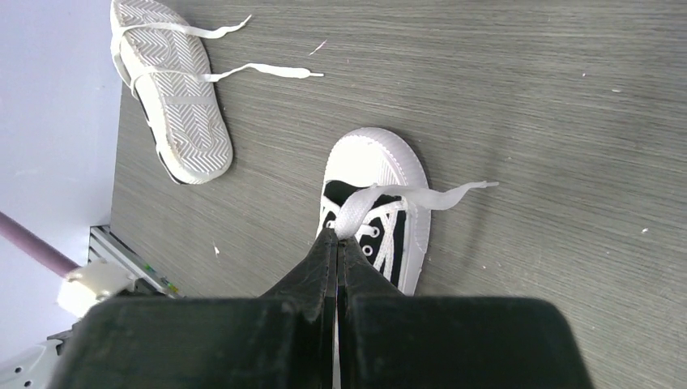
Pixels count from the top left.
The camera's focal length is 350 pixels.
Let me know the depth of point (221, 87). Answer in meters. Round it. 0.45 m.
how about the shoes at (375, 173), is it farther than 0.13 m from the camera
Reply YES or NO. YES.
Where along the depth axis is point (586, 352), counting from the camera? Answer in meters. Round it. 0.24 m.
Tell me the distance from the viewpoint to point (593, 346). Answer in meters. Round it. 0.24 m.
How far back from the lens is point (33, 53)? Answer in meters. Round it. 0.55 m.
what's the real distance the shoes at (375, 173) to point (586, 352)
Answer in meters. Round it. 0.20 m.
